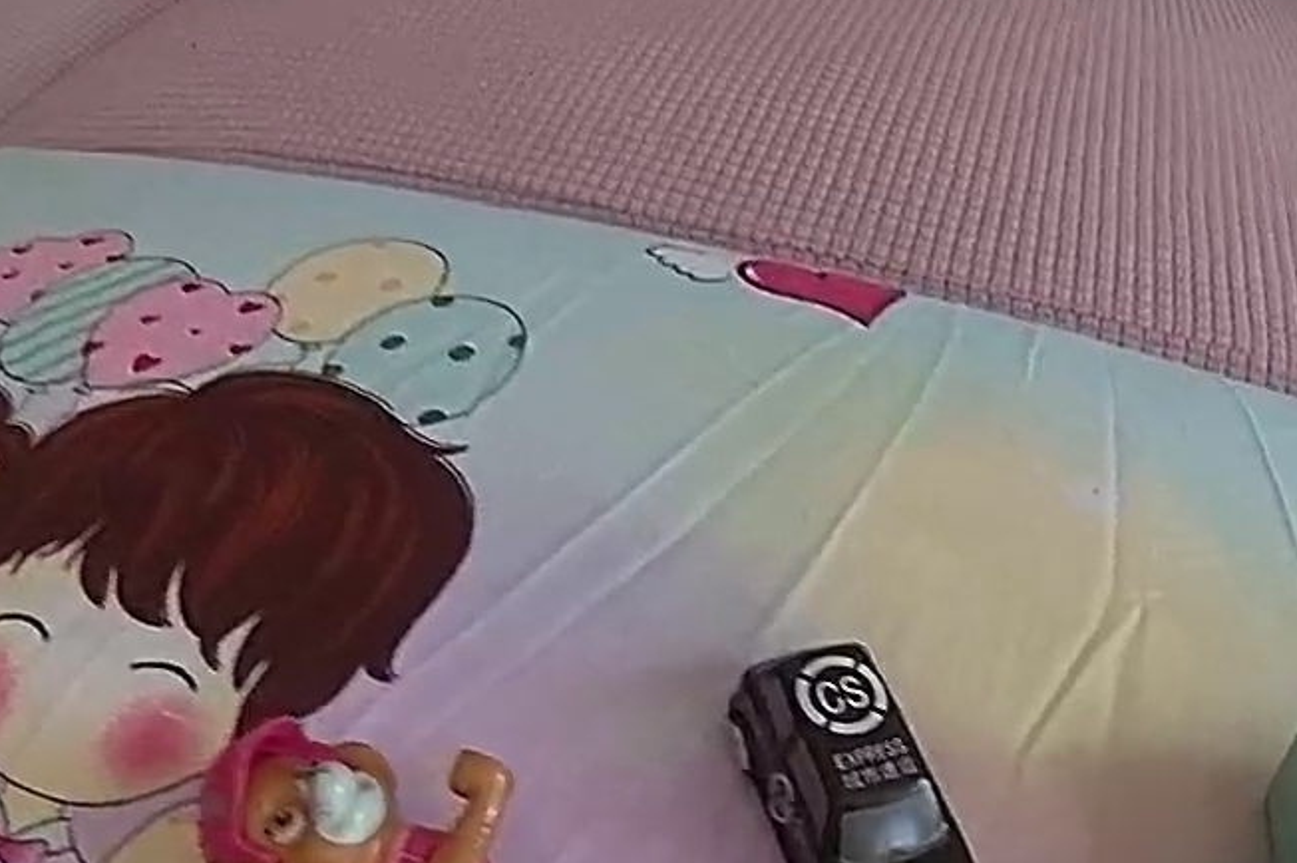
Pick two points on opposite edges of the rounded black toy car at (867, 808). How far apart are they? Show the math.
Physical size ≈ 3.3 cm
Edge pixels: (780, 842), (938, 782)
Size in the image = √((938 - 780)² + (842 - 782)²) = 169 px
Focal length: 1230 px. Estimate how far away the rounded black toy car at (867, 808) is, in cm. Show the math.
Distance = focal length · physical size / size in the image = 1230 · 3.3 / 169 = 24.0 cm
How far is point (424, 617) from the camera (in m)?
0.279
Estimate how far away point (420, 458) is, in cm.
31.4
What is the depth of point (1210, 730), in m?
0.264
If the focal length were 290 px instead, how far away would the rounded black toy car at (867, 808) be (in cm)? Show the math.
Distance = focal length · physical size / size in the image = 290 · 3.3 / 169 = 5.7 cm
